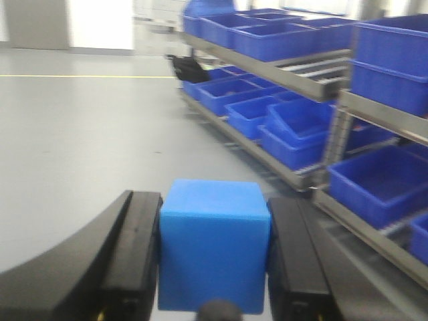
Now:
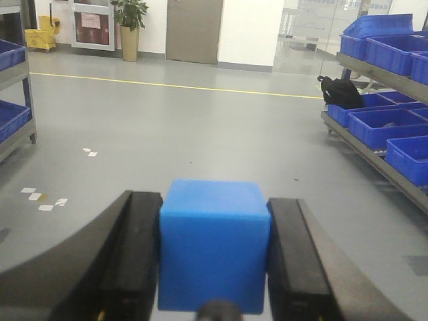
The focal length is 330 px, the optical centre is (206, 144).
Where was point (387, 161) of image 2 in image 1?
[229, 124]
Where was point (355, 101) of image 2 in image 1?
[201, 76]
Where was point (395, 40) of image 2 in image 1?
[221, 18]
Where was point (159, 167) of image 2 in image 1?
[13, 162]
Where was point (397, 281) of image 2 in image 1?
hidden
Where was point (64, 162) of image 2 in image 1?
out of view
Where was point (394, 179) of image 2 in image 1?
[236, 137]
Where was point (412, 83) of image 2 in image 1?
[238, 56]
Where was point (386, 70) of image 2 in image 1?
[219, 46]
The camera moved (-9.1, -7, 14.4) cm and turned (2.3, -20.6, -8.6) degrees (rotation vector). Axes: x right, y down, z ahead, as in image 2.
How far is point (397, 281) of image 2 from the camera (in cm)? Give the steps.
Match in image 1: hidden, so can't triangulate
Estimated depth ≈ 145.7 cm
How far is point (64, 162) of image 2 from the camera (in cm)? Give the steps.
Match in image 1: out of view, so can't triangulate
Estimated depth ≈ 211.9 cm
